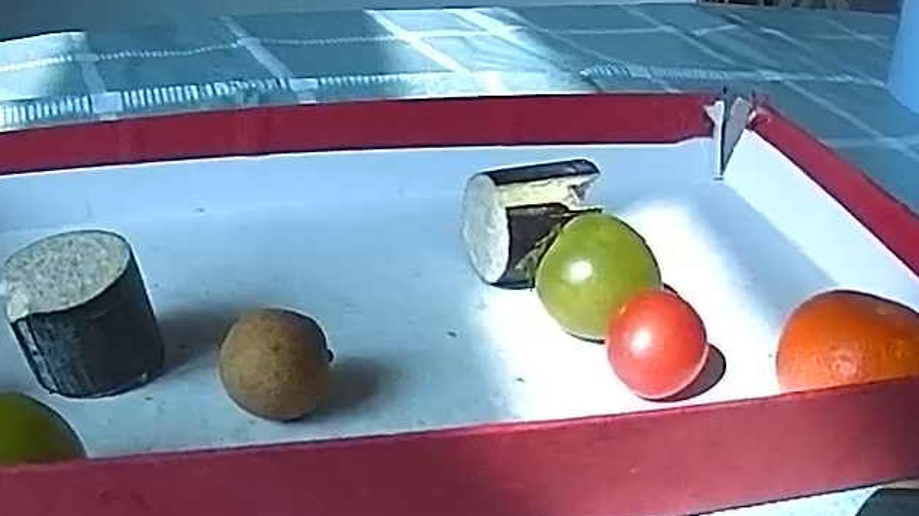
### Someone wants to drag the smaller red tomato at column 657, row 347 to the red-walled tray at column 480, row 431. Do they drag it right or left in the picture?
left

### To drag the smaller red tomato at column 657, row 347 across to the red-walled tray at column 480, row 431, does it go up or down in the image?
down

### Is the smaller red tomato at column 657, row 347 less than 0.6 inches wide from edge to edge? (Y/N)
N

